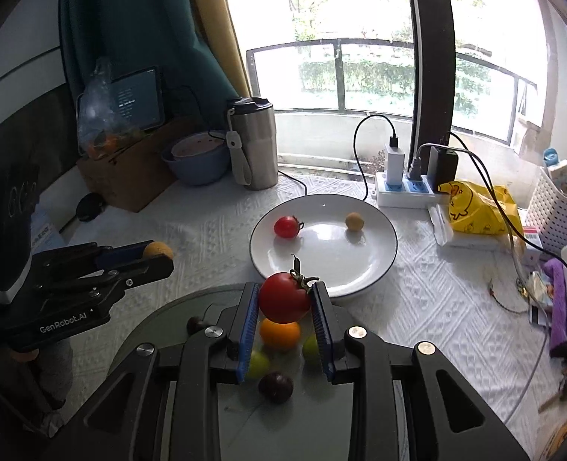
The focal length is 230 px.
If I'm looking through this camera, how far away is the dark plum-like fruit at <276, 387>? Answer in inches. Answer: 6.1 inches
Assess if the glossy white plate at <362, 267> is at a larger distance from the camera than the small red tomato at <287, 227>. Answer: nope
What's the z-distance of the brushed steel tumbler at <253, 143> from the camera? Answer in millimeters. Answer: 363 millimeters
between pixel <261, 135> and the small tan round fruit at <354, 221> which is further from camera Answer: pixel <261, 135>
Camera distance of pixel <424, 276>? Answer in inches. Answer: 9.2 inches
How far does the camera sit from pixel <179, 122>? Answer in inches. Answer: 18.6 inches
